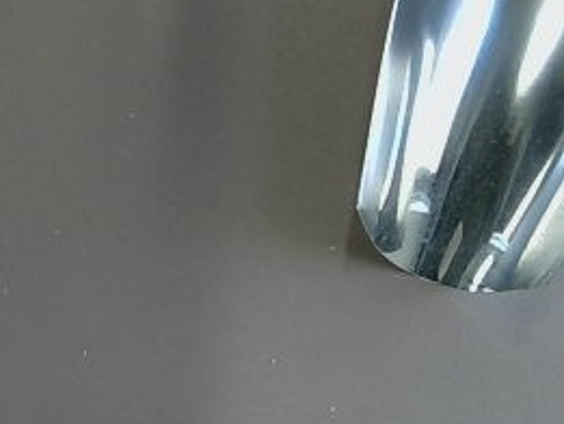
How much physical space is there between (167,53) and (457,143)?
0.356 feet

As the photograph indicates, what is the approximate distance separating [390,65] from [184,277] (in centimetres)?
10.4

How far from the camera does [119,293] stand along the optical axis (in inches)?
14.12

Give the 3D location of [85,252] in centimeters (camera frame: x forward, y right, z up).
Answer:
(35.9, -7.2, -1.5)

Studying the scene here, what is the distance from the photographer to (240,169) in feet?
1.18

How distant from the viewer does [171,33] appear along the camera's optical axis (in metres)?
0.36

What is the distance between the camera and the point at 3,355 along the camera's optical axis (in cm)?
35.7

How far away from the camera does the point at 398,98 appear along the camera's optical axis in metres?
0.34

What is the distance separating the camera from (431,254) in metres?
0.35

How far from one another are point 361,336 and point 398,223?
43 millimetres

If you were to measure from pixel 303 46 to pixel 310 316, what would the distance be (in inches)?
3.85

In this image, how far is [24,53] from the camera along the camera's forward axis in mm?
363

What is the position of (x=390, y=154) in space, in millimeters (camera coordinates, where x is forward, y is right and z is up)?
(346, 37, 20)

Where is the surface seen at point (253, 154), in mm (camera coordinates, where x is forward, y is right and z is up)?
(361, -10, 21)

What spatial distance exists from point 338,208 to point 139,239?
73 mm

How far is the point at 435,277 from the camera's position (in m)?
0.35

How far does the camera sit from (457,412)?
357 millimetres
